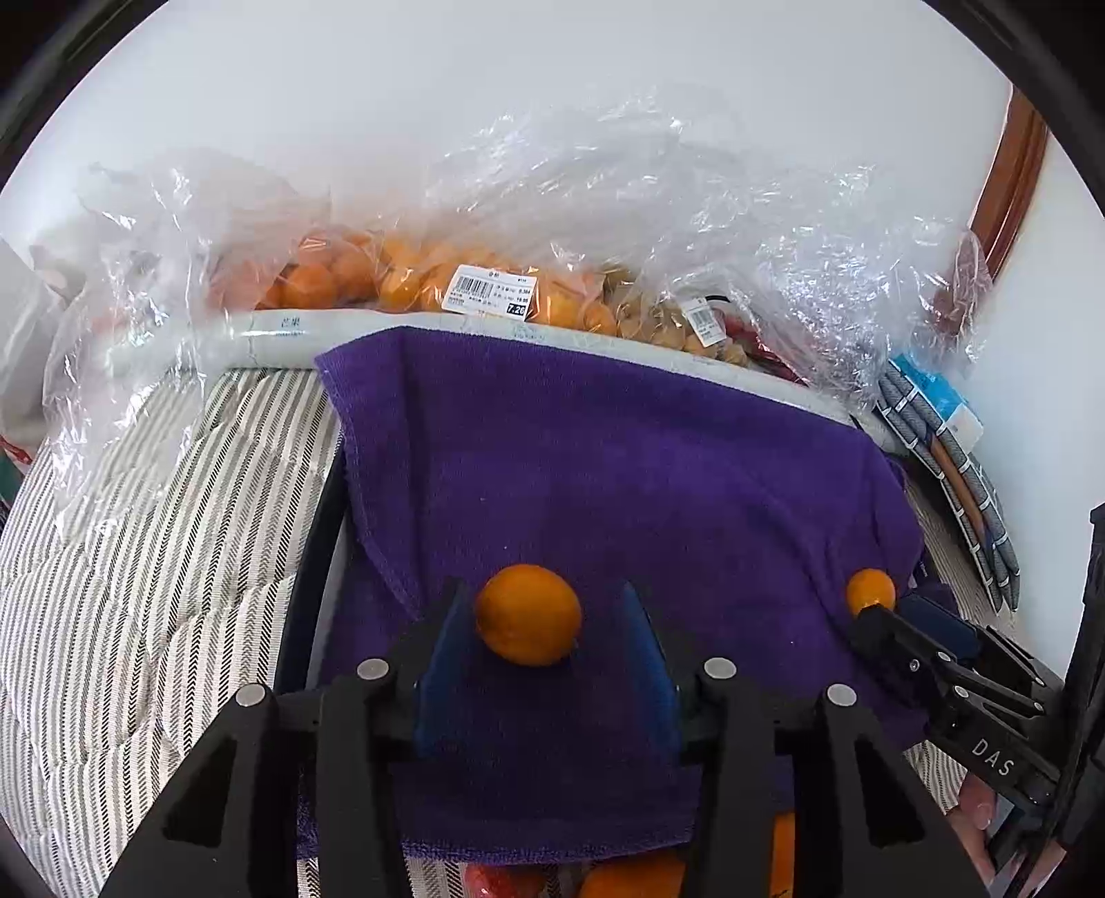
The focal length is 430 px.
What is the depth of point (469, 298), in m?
0.26
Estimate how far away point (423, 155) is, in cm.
23.8
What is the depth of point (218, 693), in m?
0.10
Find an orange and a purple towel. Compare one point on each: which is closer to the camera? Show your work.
Orange: pixel (527, 612), depth ≈ 12.3 cm
Purple towel: pixel (489, 453), depth ≈ 19.4 cm
Comparison: 12.3 < 19.4
Answer: orange
